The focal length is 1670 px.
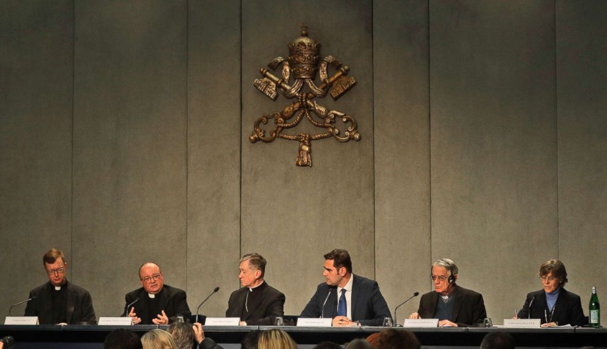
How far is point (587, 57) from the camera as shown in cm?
1388

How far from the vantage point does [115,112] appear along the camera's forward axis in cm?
1484

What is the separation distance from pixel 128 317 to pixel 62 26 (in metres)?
4.49

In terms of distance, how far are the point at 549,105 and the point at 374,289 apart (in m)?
3.09

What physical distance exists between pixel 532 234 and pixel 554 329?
4.17 m

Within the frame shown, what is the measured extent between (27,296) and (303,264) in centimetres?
244

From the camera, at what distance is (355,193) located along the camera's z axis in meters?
14.3

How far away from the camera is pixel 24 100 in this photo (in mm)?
14969

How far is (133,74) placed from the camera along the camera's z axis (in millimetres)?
14844

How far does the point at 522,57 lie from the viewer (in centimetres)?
1409

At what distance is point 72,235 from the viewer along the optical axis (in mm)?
14711

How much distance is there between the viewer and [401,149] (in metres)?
14.2

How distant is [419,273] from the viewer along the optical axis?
553 inches

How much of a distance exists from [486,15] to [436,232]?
1.90 m

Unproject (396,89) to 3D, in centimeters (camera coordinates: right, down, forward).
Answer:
(80, -73, 1427)

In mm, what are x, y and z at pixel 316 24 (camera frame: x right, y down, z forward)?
(115, -1313, 14562)

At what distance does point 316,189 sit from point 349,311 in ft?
9.38

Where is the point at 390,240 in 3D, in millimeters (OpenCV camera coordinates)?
(741, 564, 14156)
